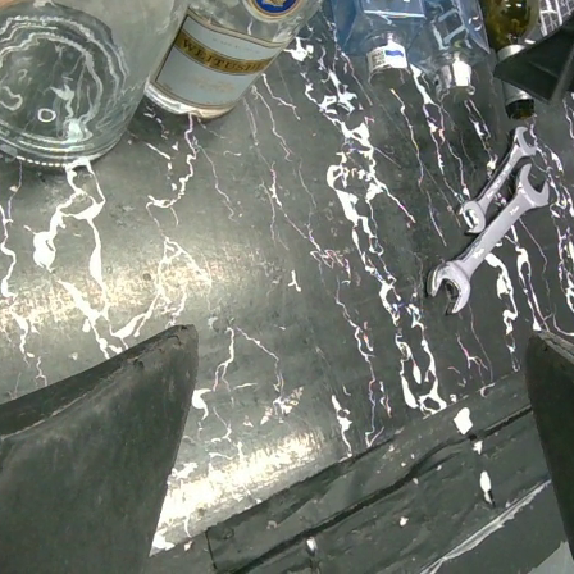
- TCP advance needed to reach the blue bottle at x=379, y=13 (mm): 339
- L/R of the blue bottle at x=379, y=13 w.r.t. gripper: right
